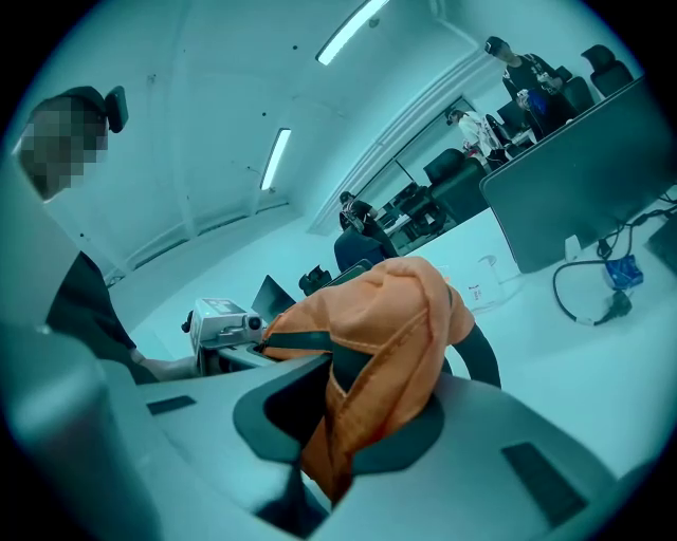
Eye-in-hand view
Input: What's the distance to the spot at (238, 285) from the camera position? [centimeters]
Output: 256 centimeters, roughly.
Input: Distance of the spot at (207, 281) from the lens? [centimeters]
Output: Around 232 centimeters.
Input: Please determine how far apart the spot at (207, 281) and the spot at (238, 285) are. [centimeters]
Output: Estimated: 56 centimeters.
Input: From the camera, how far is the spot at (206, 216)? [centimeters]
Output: 249 centimeters or so.
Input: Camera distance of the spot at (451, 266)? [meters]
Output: The spot at (451, 266) sits about 0.54 meters away.
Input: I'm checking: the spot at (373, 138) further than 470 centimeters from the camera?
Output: No.
